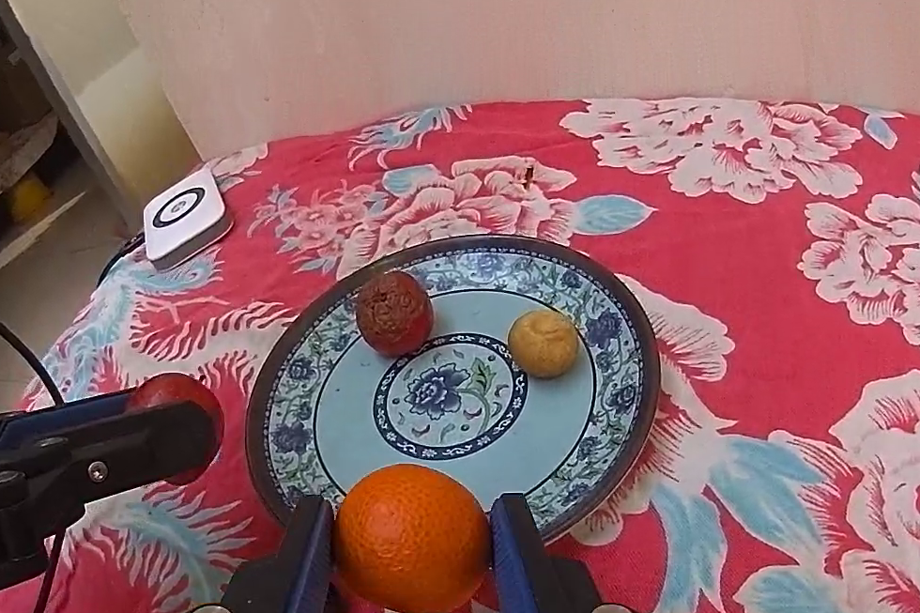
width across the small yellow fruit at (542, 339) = 2.4 cm
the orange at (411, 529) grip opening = 3.3 cm
